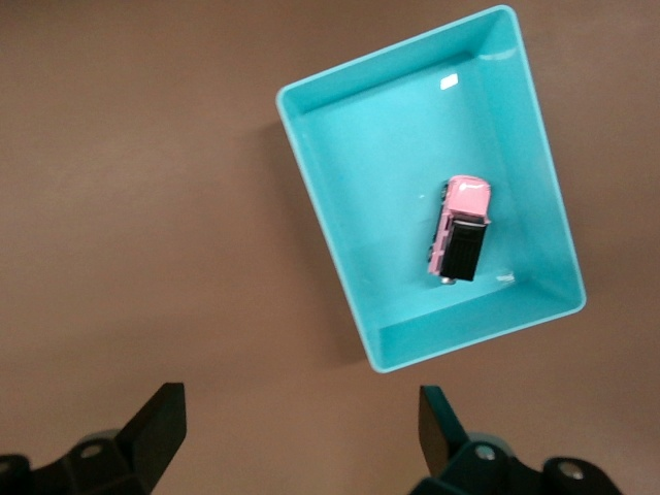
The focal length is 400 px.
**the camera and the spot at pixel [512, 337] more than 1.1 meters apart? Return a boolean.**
false

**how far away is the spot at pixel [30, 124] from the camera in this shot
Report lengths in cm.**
Depth: 49.9 centimeters.

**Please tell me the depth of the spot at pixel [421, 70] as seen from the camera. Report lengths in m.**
Somewhere near 0.474 meters.

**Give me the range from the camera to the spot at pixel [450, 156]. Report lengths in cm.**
49.3 centimeters, roughly.

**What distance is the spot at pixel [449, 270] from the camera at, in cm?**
Close to 47.1 centimeters.

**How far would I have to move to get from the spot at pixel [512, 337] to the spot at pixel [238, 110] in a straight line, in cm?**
About 46.2 centimeters apart.

